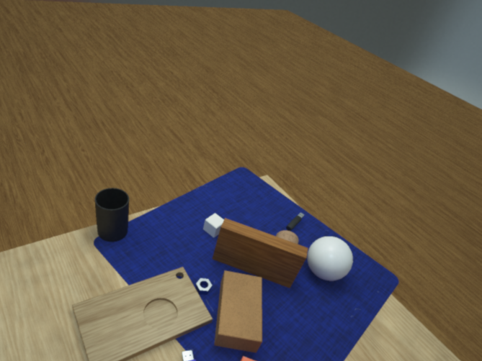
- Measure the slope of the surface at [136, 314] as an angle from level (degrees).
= 0
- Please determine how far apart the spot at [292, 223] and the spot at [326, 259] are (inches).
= 4.7
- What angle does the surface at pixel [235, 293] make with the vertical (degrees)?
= 90
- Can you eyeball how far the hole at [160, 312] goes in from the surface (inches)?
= 0.2
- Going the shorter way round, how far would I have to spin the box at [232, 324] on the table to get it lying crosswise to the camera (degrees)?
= 87
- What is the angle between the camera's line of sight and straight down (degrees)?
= 53
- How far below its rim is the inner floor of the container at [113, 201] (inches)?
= 2.6
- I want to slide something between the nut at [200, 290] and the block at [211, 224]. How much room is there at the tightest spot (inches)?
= 3.4
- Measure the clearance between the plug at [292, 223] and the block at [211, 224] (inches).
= 4.5
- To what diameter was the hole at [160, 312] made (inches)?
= 1.7
